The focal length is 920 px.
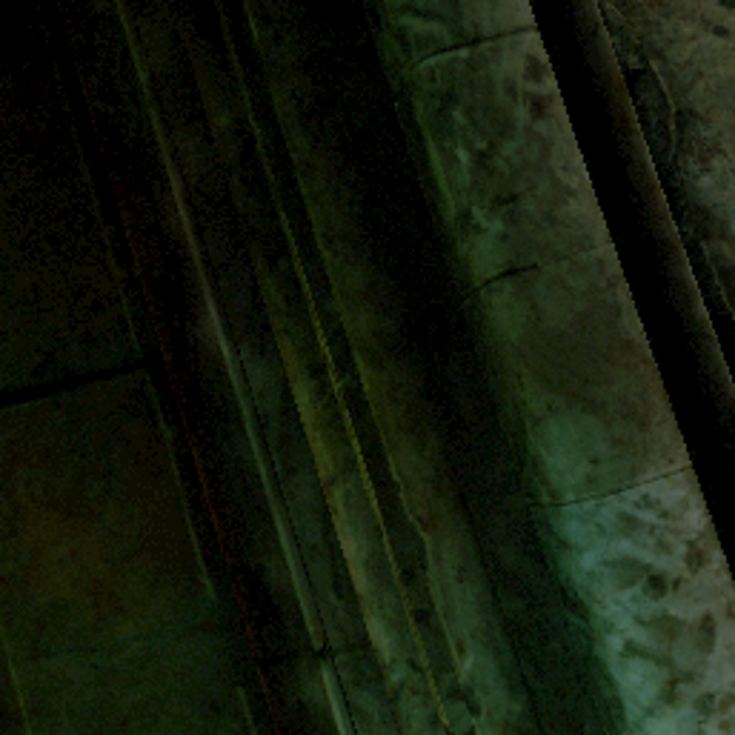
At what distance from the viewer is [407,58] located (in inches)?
39.8

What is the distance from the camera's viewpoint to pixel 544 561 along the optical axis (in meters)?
1.04

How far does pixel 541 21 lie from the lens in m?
1.14

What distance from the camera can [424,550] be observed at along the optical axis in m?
1.01

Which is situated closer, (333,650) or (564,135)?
(564,135)

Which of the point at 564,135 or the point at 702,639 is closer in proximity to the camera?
the point at 702,639

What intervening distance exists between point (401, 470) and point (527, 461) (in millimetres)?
137

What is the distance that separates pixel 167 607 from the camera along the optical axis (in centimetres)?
234

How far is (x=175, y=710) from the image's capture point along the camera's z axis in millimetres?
2302

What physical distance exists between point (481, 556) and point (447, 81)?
1.68 ft

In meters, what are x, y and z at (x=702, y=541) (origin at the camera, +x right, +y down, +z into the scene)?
(0.34, 0.18, 0.95)

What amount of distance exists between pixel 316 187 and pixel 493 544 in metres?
0.45

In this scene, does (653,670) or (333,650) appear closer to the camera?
(653,670)

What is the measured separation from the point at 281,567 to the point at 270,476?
0.16 meters

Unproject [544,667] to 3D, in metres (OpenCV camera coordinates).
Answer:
(0.19, 0.33, 1.02)

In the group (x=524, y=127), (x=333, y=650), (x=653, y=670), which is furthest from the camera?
(x=333, y=650)

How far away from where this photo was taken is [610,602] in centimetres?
93

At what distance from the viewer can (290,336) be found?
1.18 meters

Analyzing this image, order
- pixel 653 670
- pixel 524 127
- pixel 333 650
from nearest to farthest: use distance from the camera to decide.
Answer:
pixel 653 670, pixel 524 127, pixel 333 650

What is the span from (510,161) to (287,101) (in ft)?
0.88

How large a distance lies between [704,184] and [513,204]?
498 cm

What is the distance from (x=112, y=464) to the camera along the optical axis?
2.38 metres

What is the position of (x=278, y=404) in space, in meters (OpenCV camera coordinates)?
(-0.15, 0.06, 1.53)
